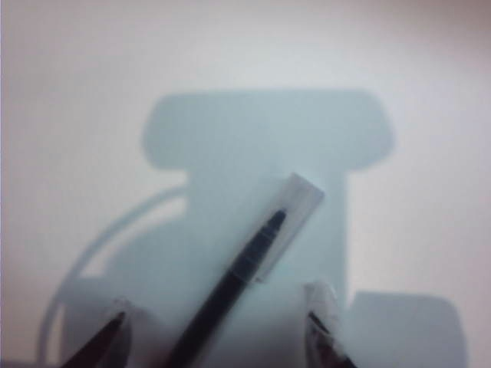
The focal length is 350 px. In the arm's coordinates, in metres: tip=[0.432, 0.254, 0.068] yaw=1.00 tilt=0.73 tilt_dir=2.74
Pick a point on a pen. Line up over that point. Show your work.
Pen: pixel (234, 281)
Where the gripper would land: (231, 306)
Gap right in the picture ≈ 0.001 m
Gap up in the picture ≈ 0.008 m
Picture right, in the arm's axes = (cos(yaw), sin(yaw)) = (cos(1.00), sin(1.00)) = (0.540, 0.841)
Picture up, in the arm's axes = (-sin(yaw), cos(yaw)) = (-0.841, 0.540)
Move = gap right × picture right + gap up × picture up = 0.001 × (0.540, 0.841) + 0.008 × (-0.841, 0.540) = (-0.006, 0.005) m
Target = tip + move = (0.432, 0.254) + (-0.006, 0.005) = (0.426, 0.259) m
Distance to move = √((-0.006)² + 0.005²) = 0.008 m
Lined up before the move (within 0.02 m)? 0.008 < 0.02, so yes
